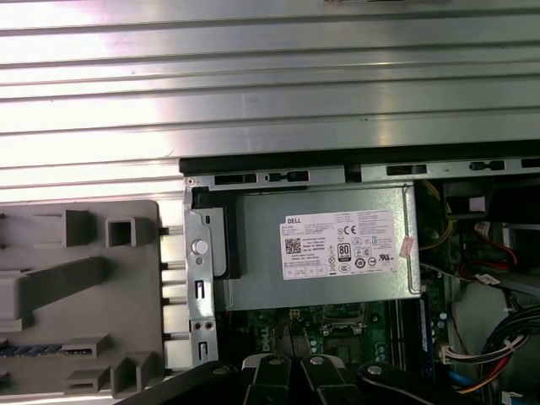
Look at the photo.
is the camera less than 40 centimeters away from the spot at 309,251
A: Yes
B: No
A: Yes

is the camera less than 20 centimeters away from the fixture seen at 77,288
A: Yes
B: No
B: No

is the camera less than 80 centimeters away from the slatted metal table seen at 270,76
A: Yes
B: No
A: Yes

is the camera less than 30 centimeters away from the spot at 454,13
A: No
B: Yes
A: No

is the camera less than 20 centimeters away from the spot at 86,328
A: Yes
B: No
B: No

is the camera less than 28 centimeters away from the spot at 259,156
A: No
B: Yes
B: Yes

